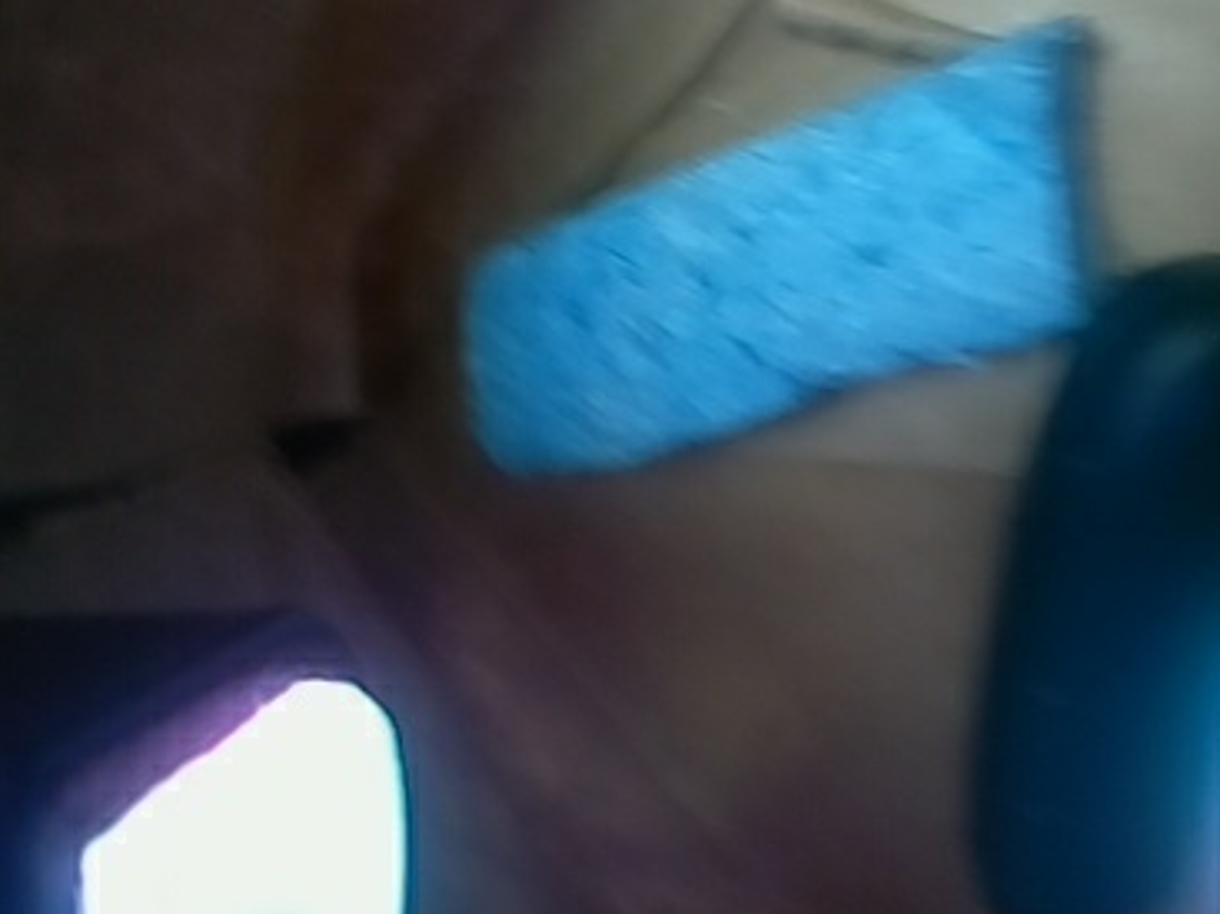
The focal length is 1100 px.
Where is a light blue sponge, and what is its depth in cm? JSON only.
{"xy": [895, 234], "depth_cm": 10.1}
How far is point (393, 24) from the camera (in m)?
0.125
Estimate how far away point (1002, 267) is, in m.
0.099
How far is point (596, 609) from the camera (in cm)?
13.5
